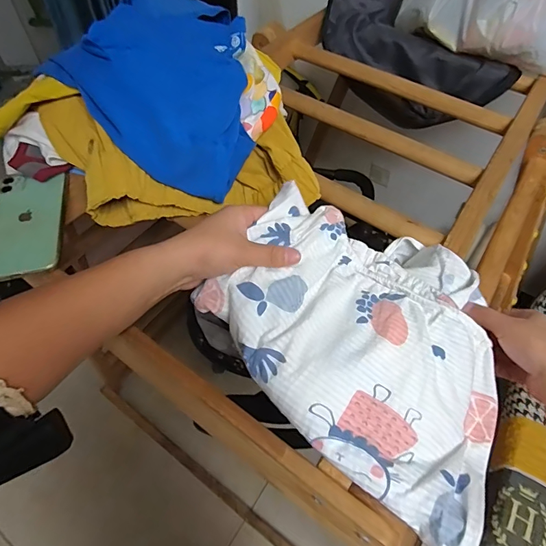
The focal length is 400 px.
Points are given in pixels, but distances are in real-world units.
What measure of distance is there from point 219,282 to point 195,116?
0.630 ft

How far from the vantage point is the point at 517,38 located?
612 millimetres

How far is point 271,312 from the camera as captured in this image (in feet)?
1.16

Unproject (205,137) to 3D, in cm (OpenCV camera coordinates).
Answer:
(-7.3, -14.7, 42.9)

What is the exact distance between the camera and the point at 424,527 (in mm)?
304

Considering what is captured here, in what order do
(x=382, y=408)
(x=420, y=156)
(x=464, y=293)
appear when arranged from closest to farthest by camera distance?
(x=382, y=408) → (x=464, y=293) → (x=420, y=156)

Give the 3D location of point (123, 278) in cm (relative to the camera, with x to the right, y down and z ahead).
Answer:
(-11.9, 0.4, 32.4)

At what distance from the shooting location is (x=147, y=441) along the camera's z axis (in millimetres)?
1381

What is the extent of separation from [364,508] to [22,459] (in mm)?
255

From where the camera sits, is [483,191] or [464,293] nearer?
[464,293]

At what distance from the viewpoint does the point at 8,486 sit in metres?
1.22

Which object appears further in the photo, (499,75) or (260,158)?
(499,75)

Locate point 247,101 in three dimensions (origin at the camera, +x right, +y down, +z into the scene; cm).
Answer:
(-2.9, -19.9, 45.5)

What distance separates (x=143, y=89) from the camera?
16.95 inches

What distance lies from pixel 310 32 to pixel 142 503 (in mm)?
1367

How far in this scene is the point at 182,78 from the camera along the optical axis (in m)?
0.43

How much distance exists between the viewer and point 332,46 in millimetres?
735

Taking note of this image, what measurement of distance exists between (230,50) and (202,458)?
1.25 meters

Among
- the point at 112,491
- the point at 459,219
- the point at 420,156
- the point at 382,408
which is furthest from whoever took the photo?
the point at 112,491

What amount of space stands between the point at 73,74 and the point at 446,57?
624 mm

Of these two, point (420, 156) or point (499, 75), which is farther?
point (499, 75)

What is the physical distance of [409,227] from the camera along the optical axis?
18.51 inches

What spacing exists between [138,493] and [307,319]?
48.26 inches
